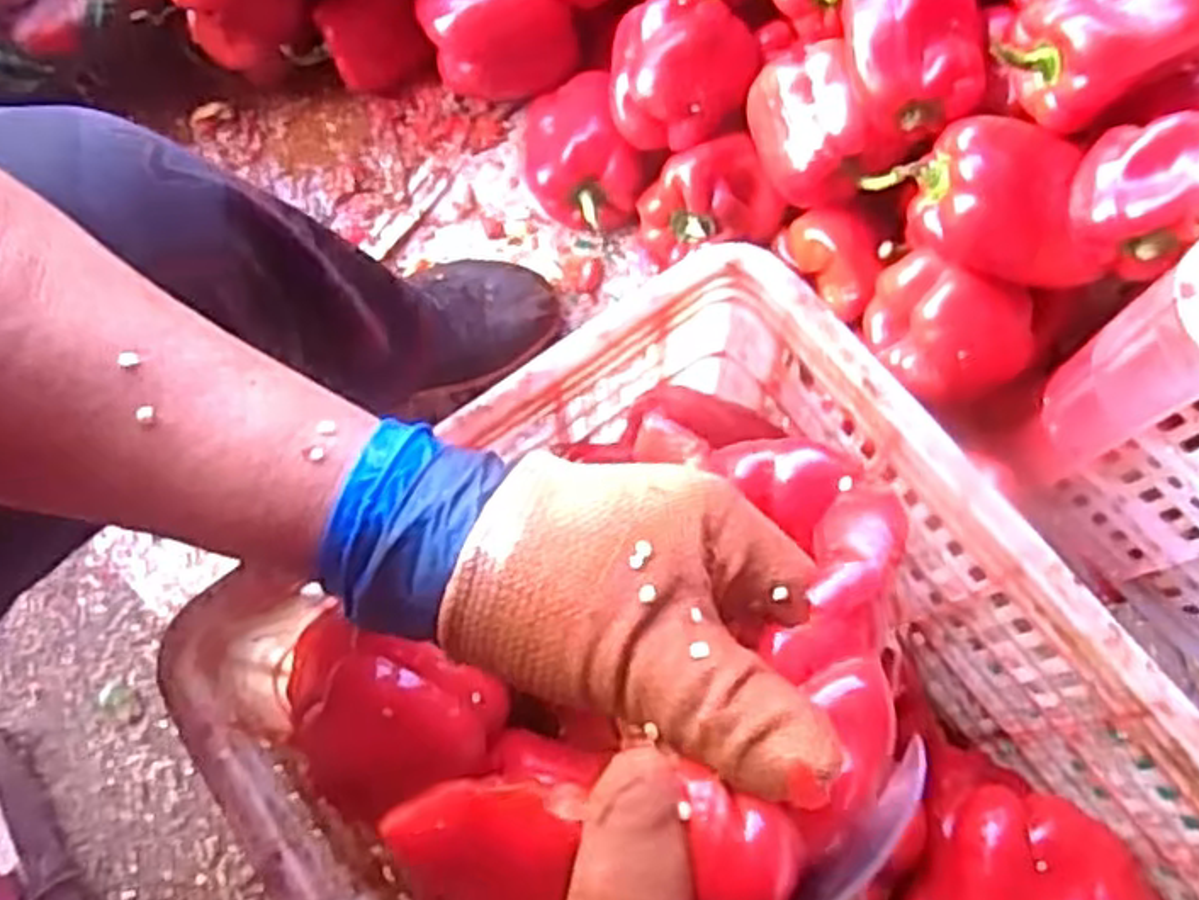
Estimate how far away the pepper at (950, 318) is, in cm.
69.5
